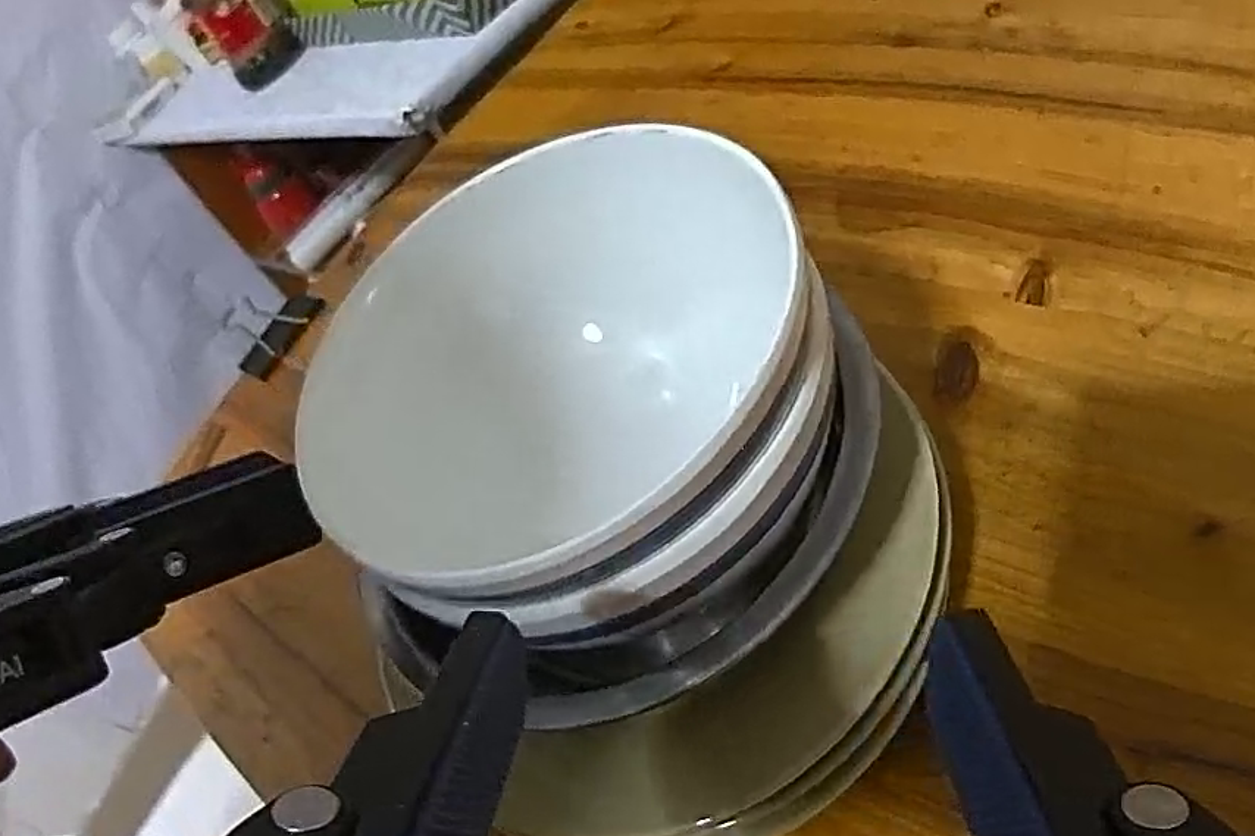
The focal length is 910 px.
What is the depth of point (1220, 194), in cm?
25.3
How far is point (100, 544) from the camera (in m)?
0.140
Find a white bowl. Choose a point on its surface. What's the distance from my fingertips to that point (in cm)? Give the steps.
Where the fingertips would meet: pixel (726, 644), depth ~ 12.9 cm
White bowl: pixel (570, 343), depth ~ 21.4 cm
Ahead = object depth - fingertip depth = 21.4 - 12.9 = 8.5 cm
Right of the fingertips ~ -3.7 cm
Down from the fingertips ~ -4.9 cm
Distance = sqrt(ahead**2 + right**2 + down**2) = sqrt(8.5**2 + (-3.7)**2 + (-4.9)**2) = 10.5 cm
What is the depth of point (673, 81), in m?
0.412
